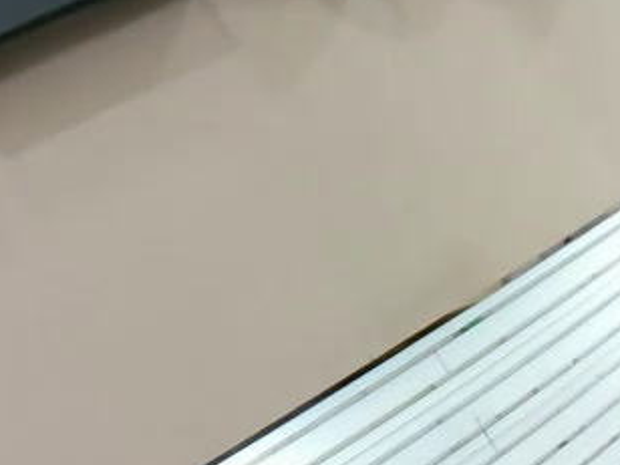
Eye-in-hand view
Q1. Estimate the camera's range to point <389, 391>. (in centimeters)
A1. Estimated at 66.7 centimeters.

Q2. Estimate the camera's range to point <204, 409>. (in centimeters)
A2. Estimated at 49.7 centimeters.

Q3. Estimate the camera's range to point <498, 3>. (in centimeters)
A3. Estimated at 68.2 centimeters.

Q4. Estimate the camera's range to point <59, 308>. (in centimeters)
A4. Estimated at 50.3 centimeters.

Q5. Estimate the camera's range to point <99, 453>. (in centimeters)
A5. Estimated at 47.3 centimeters.

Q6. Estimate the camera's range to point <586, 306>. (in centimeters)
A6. Estimated at 73.7 centimeters.

